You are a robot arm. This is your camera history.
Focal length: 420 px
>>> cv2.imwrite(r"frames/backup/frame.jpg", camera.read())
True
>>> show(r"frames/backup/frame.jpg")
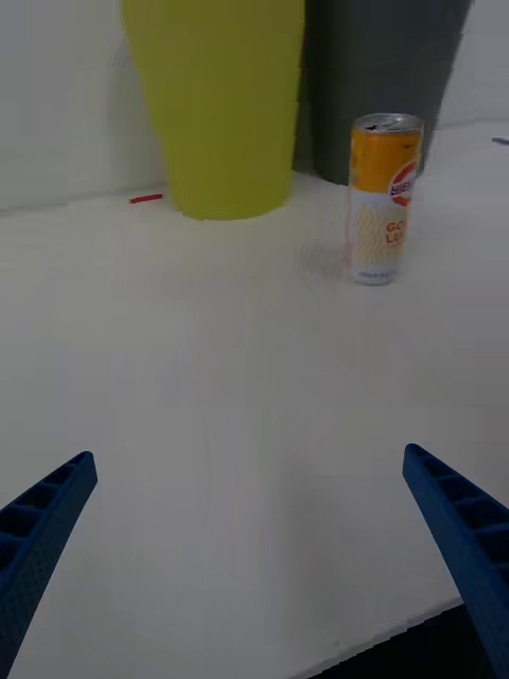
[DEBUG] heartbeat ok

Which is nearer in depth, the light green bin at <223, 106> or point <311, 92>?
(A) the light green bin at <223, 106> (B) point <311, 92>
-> A
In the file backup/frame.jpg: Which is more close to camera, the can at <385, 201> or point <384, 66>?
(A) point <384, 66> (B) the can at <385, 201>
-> B
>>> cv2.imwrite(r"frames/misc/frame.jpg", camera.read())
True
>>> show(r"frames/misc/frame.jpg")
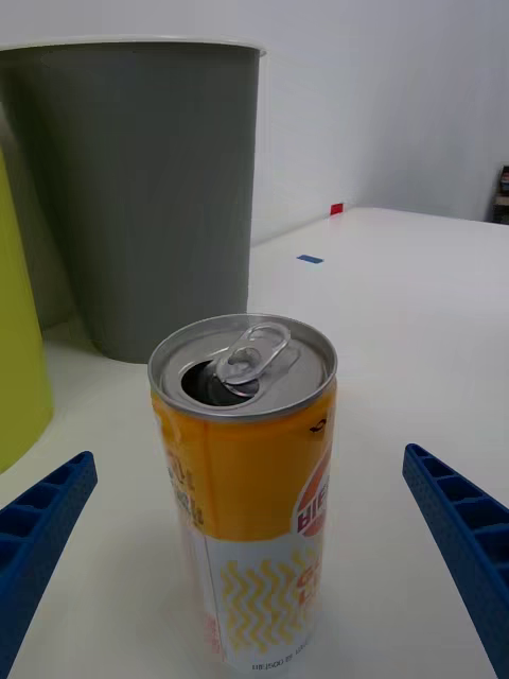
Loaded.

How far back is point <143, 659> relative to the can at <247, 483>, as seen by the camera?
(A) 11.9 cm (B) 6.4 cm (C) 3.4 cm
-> B
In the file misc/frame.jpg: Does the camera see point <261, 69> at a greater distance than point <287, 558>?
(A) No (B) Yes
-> B
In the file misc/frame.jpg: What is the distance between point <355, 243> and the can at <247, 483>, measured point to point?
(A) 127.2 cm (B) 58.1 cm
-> B
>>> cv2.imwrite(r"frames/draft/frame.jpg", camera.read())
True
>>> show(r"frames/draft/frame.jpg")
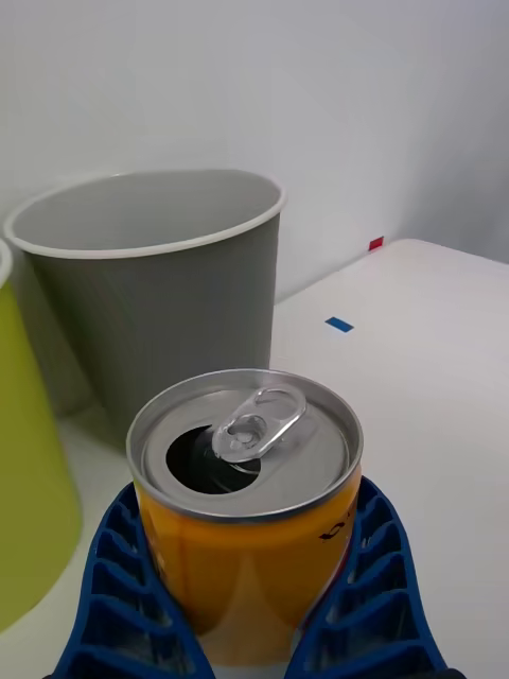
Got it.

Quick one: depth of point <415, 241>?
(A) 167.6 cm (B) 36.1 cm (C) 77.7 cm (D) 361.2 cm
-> C
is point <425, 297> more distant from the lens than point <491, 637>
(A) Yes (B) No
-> A
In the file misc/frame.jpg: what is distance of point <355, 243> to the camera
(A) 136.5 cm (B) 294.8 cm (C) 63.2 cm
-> C
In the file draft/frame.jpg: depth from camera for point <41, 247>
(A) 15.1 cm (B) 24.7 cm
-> B
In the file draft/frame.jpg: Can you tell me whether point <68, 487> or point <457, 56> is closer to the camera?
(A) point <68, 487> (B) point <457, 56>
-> A
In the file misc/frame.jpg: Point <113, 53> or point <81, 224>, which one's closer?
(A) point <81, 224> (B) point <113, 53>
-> B
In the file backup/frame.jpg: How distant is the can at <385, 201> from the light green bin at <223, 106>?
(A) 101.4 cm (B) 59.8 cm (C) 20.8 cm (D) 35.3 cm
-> C
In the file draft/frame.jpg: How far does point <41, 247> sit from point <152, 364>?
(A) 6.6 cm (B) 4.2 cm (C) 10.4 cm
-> C
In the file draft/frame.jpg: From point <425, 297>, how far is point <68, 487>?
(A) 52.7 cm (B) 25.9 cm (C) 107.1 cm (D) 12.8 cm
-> A
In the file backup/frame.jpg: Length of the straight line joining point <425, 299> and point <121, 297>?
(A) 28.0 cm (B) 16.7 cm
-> A
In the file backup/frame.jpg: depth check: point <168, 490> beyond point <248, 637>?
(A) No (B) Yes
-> B
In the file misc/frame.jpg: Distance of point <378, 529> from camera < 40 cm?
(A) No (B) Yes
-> B
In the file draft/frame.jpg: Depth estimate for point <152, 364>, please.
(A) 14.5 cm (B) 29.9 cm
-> B
